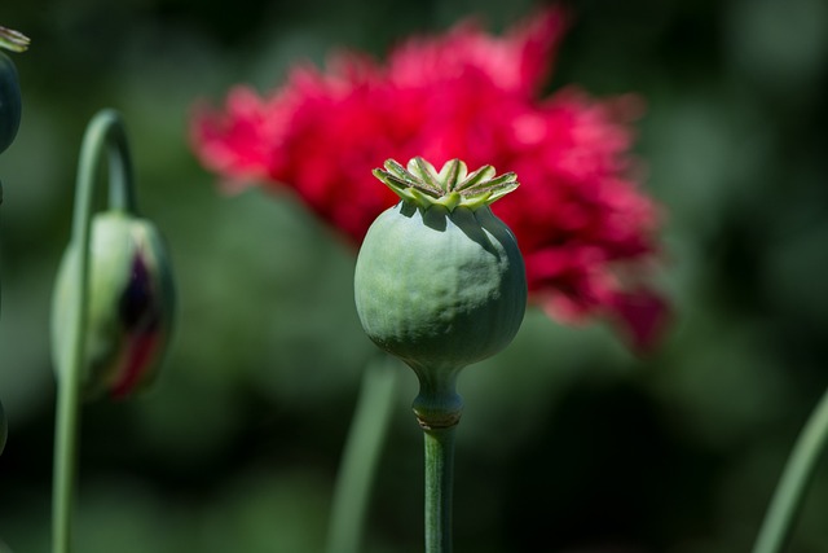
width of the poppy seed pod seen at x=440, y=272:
31 mm.
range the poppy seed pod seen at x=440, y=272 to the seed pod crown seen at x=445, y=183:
20 mm.
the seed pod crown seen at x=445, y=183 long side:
27 mm.
